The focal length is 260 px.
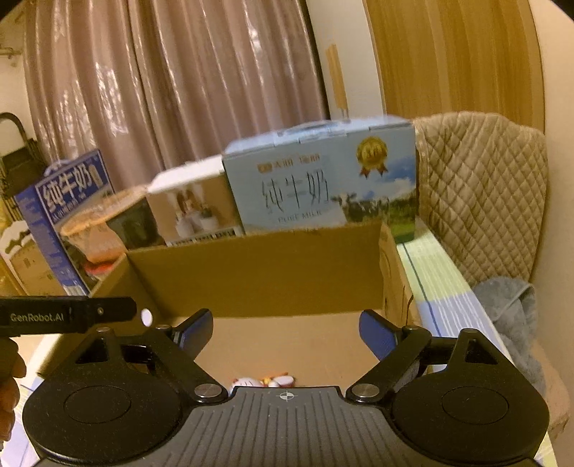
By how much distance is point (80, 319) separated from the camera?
12.0 centimetres

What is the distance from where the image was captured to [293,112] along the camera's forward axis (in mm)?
1193

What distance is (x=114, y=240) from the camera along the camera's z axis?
36.1cm

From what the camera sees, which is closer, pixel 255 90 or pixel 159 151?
pixel 255 90

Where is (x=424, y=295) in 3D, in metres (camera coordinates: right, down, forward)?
(0.186, 0.062, 0.323)

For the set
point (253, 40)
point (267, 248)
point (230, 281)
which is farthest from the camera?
point (253, 40)

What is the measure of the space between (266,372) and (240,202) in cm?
22.3

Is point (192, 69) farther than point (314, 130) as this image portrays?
Yes

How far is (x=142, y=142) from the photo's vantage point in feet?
4.037

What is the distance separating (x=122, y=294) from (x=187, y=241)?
0.135m

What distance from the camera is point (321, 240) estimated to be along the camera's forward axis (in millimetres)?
271

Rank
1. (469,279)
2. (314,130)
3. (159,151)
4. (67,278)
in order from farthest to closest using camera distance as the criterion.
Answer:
(159,151), (469,279), (67,278), (314,130)

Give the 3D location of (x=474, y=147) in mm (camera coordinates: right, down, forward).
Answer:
(372, -200, 407)

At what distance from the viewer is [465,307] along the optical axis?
28.3 centimetres

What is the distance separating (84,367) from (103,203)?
460 mm

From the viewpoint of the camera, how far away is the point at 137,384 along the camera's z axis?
53 millimetres

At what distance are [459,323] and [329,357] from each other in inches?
6.51

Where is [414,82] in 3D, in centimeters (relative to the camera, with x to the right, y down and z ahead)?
(24.5, -31.9, 39.6)

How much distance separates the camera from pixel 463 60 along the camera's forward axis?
0.352m

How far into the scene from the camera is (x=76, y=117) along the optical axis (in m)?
1.088

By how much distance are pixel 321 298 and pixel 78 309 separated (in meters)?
0.260

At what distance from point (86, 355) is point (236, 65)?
4.425ft

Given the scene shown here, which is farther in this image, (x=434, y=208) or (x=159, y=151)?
(x=159, y=151)
